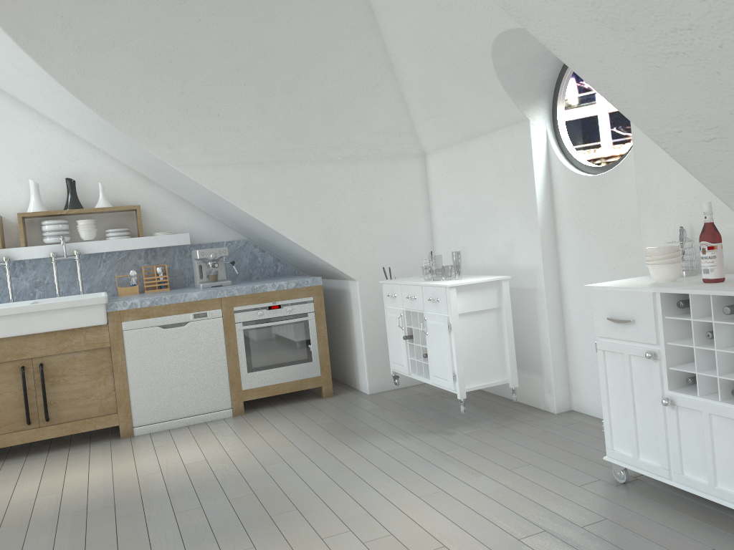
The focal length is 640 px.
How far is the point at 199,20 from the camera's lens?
3680 mm

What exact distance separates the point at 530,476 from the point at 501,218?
6.10 feet

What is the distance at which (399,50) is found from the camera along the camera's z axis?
13.7 feet

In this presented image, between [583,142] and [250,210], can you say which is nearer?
[250,210]

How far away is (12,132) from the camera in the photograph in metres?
5.06

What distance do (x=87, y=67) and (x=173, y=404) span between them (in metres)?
2.36

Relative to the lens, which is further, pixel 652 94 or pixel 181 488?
pixel 181 488

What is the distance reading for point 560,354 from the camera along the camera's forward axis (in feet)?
13.3

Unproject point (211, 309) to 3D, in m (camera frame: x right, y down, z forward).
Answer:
(-1.15, 0.40, 4.72)

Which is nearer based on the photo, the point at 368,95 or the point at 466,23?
the point at 466,23

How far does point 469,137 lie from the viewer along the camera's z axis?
4596 mm

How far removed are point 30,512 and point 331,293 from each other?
290 cm

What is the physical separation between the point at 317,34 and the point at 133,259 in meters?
2.59

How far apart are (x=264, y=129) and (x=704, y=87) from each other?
3.65m

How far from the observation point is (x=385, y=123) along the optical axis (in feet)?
15.8

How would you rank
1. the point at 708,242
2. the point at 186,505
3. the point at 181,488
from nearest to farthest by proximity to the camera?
1. the point at 708,242
2. the point at 186,505
3. the point at 181,488

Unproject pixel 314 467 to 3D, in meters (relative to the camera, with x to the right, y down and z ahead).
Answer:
(-0.29, 1.17, 3.51)

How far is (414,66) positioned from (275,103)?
987 millimetres

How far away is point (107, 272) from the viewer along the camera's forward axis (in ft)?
17.4

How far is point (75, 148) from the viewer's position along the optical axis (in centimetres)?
524

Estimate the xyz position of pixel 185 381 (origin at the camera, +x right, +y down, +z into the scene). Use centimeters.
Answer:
(-133, 92, 463)

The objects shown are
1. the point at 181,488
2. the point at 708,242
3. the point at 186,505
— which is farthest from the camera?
the point at 181,488

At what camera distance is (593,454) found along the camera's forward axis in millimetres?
3292
